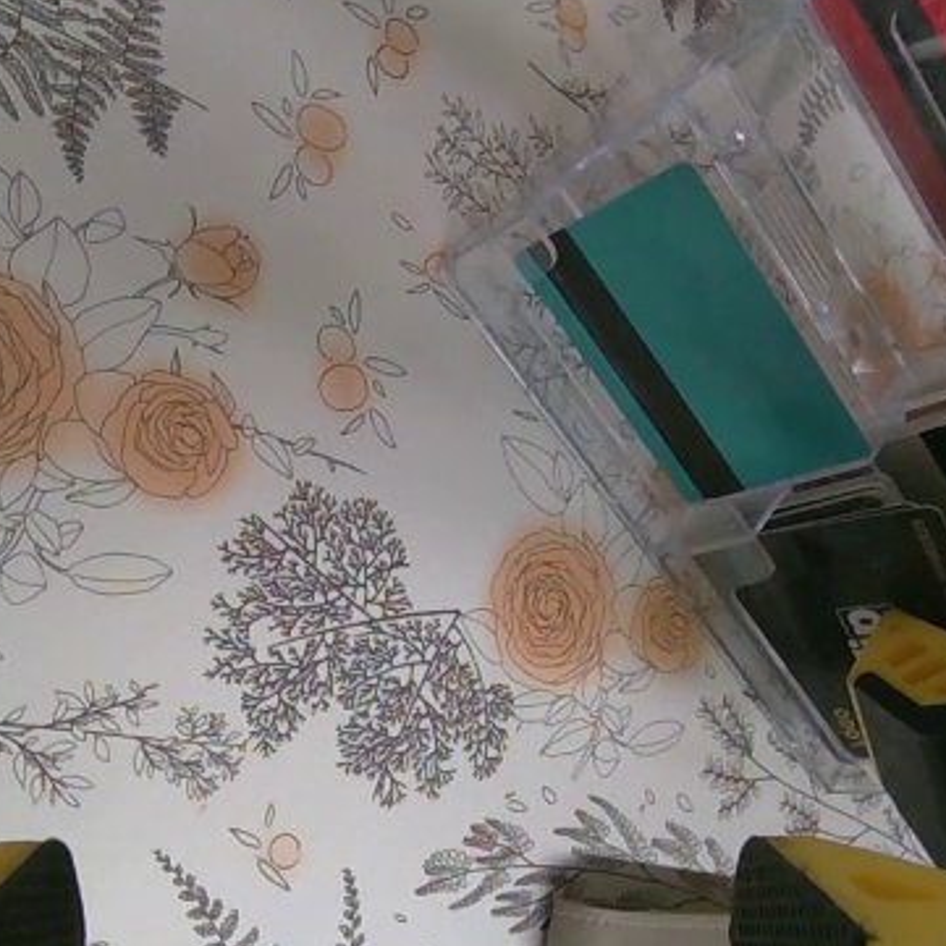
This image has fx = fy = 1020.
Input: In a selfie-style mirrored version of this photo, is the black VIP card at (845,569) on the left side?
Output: yes
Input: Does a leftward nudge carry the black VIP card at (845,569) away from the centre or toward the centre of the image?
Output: toward the centre
